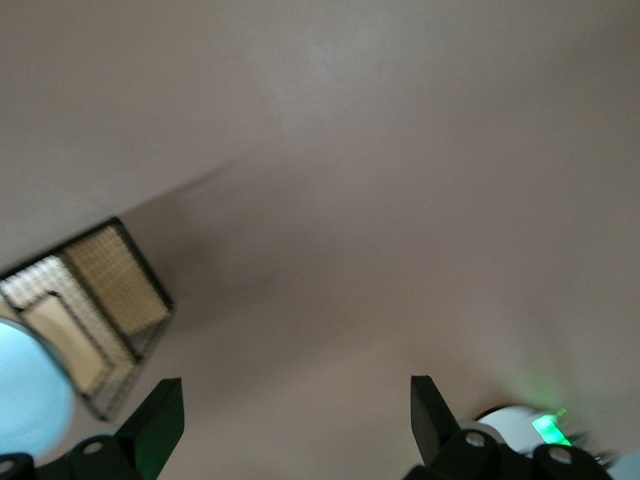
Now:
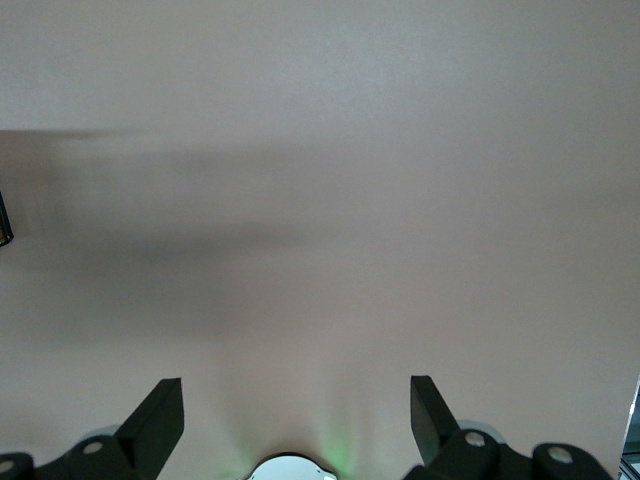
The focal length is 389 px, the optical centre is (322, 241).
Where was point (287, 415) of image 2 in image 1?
[480, 371]
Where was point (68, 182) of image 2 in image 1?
[205, 230]
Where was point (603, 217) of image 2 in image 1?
out of view
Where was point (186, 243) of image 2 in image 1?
[330, 241]
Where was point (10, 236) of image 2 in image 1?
[171, 303]
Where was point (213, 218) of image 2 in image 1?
[347, 206]
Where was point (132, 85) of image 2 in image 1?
[231, 111]
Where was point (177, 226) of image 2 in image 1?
[316, 228]
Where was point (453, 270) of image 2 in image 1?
[594, 157]
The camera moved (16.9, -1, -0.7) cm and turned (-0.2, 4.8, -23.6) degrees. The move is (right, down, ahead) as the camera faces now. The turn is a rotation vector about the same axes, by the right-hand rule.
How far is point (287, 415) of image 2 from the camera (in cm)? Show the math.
In image 1: (480, 371)
Lens distortion: small
With the camera's turn undone = (480, 371) rotated by (0.2, -4.8, 23.6) degrees = (381, 411)
Parallax in x = 381 − 287 = 94 px
Pixels from centre = 381 − 322 = 59 px
Depth = (focal length × move right − pixels from centre × move ahead) ÷ parallax = (389 × 16.9 − 59 × (-0.7)) ÷ 94 = (6574.1 − (-41.3)) ÷ 94 = 6615.4 ÷ 94 = 70.4 cm
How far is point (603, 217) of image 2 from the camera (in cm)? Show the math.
In image 1: out of view, so can't triangulate
Depth by eye ≈ 60.6 cm
